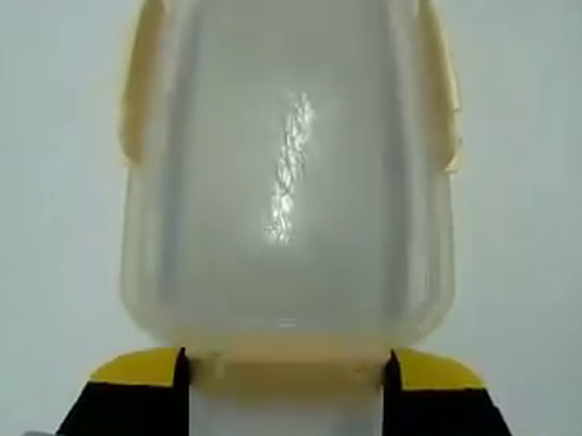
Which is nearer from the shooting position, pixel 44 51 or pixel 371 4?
pixel 371 4

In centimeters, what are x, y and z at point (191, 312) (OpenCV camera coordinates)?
(-3.2, 3.2, 12.7)

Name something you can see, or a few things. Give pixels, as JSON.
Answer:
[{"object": "lidded clear container", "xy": [288, 142]}]

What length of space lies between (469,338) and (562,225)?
8.1 cm

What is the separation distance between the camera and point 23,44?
0.19 metres

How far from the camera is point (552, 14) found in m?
0.20

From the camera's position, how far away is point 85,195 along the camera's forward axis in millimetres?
174

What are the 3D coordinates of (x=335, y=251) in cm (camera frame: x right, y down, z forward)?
(1.4, 1.1, 13.0)

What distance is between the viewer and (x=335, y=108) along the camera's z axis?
13.7cm

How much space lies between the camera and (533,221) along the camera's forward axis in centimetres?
18.1

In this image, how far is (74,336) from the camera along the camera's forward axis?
16.4 cm

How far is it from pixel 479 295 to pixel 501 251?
2.5 cm

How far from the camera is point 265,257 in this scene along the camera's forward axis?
13.0cm

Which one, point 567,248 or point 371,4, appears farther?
point 567,248

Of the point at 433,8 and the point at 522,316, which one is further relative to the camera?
the point at 433,8

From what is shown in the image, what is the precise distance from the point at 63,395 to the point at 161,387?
0.12 meters

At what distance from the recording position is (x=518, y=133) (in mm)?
188

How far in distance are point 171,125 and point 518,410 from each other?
212 millimetres
